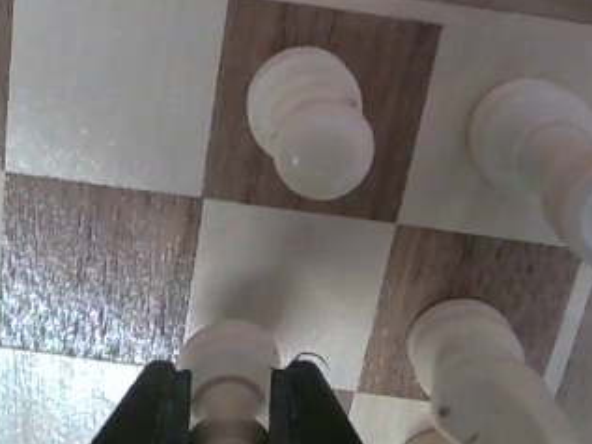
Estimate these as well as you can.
The cream pawn seen at (230,431) is at a depth of 88 millimeters.
In this image, the depth of the surface at (415,439) is roughly 129 millimeters.
The photo places the surface at (187,120) at a depth of 105 millimeters.
The distance between the lens and the surface at (12,366) is 119 millimeters.
